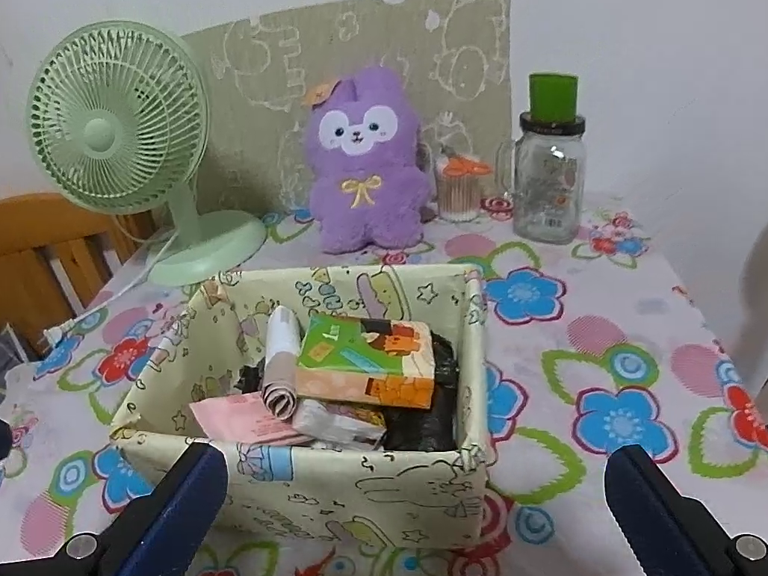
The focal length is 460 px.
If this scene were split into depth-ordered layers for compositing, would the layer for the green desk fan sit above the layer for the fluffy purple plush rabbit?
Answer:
Yes.
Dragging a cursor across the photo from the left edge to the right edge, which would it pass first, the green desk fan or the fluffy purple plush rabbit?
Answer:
The green desk fan.
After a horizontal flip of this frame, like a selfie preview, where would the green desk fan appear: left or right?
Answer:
Right.
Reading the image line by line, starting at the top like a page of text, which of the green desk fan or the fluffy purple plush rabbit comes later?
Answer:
The fluffy purple plush rabbit.
